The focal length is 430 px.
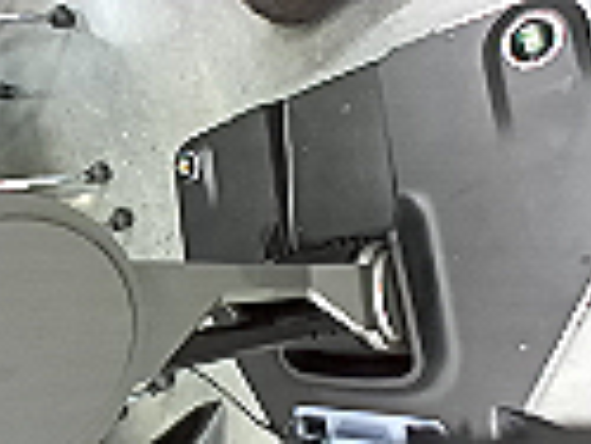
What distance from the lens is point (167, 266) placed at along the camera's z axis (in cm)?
27.8

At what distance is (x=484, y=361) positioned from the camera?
46.0 cm

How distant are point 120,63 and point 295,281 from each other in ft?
3.79

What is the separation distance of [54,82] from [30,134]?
0.27 m

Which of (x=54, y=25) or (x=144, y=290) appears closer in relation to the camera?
(x=144, y=290)

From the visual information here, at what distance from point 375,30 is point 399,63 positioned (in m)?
0.33

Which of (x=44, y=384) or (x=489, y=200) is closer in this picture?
(x=44, y=384)

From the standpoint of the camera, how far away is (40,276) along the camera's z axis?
20.7 cm

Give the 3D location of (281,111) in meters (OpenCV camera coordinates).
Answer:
(-0.022, -0.178, 0.684)

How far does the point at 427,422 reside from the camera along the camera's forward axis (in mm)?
491

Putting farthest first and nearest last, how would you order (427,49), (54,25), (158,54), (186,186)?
(54,25)
(158,54)
(186,186)
(427,49)

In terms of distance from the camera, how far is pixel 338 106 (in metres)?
0.63

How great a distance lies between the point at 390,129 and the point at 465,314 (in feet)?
0.78

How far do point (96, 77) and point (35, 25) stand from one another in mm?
419

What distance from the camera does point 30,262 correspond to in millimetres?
204

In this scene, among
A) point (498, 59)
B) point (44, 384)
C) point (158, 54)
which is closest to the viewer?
point (44, 384)

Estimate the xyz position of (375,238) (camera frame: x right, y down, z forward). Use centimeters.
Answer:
(10.7, 2.2, 56.7)

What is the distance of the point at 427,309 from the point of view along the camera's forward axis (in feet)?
1.60

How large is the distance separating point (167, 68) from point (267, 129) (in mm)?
640

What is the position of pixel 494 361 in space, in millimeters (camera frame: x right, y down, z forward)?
(214, 151, 455)

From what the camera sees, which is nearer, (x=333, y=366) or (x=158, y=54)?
(x=333, y=366)

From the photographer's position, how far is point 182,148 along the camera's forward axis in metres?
0.76

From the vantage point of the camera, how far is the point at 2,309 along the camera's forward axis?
7.70 inches
